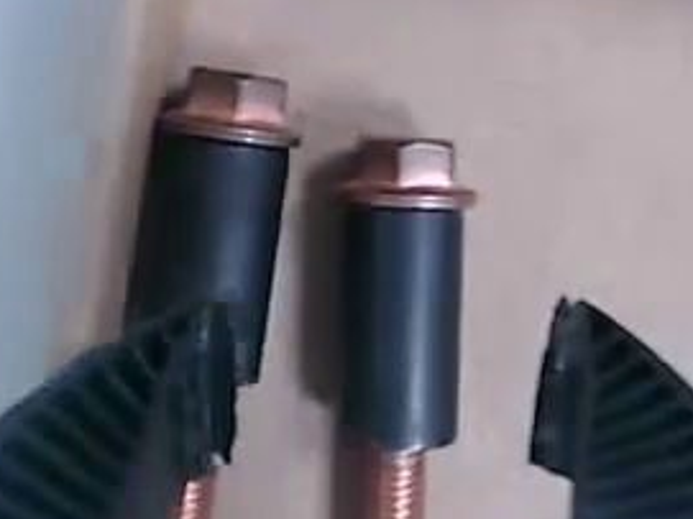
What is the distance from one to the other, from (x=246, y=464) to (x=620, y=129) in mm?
79

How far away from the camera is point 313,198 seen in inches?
7.02

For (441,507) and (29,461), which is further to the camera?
(441,507)

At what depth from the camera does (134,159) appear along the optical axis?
14.8cm

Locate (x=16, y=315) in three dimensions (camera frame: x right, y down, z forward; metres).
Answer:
(-0.051, 0.009, 0.177)

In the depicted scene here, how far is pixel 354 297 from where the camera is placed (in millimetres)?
169

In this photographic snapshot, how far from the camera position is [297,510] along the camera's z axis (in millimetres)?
185

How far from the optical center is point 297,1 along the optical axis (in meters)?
0.174

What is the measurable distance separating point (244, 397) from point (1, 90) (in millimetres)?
60

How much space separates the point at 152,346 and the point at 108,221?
0.027m

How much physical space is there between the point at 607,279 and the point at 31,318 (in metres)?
0.090

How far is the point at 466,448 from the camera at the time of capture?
0.615 ft

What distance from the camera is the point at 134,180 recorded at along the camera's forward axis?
0.151 m

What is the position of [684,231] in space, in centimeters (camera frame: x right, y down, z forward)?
(5.4, -0.5, 18.7)

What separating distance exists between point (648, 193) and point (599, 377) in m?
0.076

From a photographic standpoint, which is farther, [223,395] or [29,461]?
[223,395]

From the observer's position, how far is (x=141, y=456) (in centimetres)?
10.7

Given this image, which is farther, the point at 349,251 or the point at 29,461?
the point at 349,251

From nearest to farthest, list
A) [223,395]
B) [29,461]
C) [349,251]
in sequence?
[29,461], [223,395], [349,251]

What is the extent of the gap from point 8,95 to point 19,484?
0.088 m

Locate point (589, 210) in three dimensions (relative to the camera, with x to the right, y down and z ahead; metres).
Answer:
(0.039, -0.008, 0.185)

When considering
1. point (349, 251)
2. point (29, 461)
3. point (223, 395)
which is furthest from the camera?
point (349, 251)

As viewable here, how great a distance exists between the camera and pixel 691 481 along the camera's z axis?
0.331 ft
